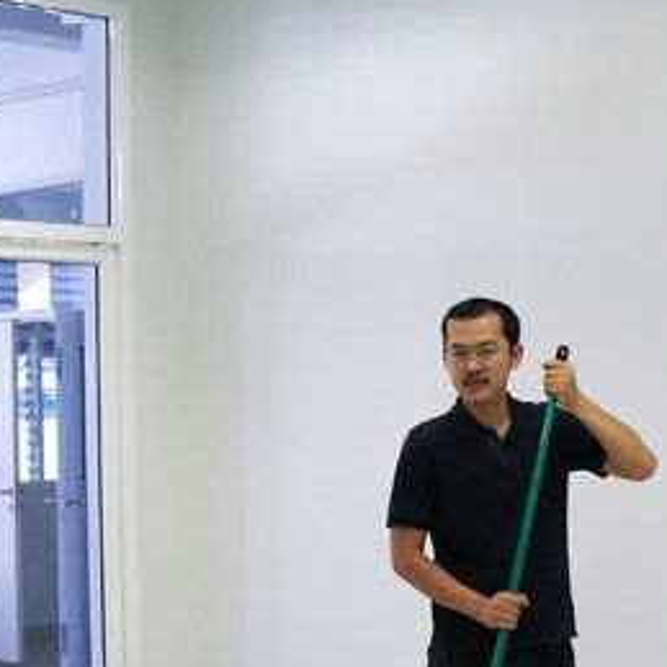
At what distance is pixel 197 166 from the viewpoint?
6637 millimetres

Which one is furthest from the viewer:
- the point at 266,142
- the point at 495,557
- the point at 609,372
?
the point at 266,142

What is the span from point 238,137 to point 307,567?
1400 millimetres

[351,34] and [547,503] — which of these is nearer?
[547,503]

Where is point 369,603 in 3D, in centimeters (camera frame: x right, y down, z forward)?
(11, 81, 605)

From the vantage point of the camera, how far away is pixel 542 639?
4.63 metres

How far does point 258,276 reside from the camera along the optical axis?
6433mm

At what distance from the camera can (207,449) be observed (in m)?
6.59

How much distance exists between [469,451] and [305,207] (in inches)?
72.3

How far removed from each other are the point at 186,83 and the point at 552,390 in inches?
102

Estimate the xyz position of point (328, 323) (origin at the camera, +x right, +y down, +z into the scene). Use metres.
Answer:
(-0.02, -0.03, 6.21)

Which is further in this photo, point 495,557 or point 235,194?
point 235,194

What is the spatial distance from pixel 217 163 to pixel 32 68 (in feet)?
2.22

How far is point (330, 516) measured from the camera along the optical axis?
6179 millimetres

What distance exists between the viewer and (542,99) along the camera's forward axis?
567 centimetres

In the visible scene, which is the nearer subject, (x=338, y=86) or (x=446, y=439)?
(x=446, y=439)

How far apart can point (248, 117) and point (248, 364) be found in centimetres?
79

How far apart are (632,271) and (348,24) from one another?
132cm

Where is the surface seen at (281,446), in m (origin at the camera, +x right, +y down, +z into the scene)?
(-0.16, 0.36, 6.34)

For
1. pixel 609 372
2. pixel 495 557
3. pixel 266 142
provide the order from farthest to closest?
pixel 266 142 > pixel 609 372 > pixel 495 557

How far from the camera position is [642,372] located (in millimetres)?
5386

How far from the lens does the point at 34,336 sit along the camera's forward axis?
629cm

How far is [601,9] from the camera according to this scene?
5545 millimetres
